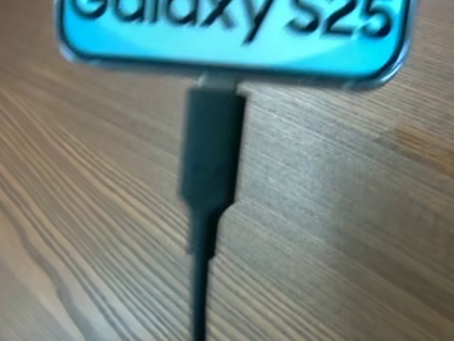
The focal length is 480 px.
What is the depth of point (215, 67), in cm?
9.3
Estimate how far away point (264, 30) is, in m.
0.09
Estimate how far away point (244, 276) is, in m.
0.36
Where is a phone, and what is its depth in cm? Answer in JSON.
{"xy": [291, 26], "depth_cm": 8.9}
